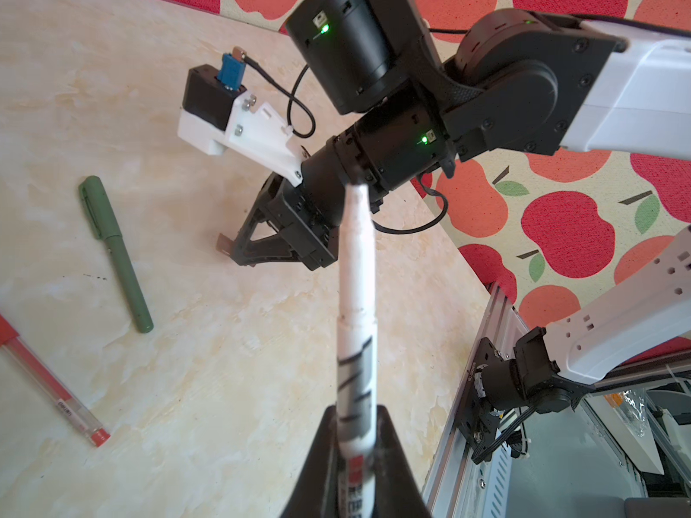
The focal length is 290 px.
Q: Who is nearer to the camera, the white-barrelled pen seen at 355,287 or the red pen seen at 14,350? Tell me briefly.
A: The white-barrelled pen, by the look of it.
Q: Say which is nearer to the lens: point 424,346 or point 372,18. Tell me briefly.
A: That's point 372,18.
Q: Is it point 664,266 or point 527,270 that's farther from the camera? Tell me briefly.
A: Point 527,270.
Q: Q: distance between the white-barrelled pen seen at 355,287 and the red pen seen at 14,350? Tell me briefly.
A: About 9.9 inches apart.
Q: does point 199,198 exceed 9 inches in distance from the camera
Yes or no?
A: Yes.
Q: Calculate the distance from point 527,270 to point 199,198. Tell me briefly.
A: About 27.0 inches, straight-line.
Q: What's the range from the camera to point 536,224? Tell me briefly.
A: Maybe 24.5 inches.
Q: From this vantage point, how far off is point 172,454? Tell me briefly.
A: Its depth is about 8.5 inches.
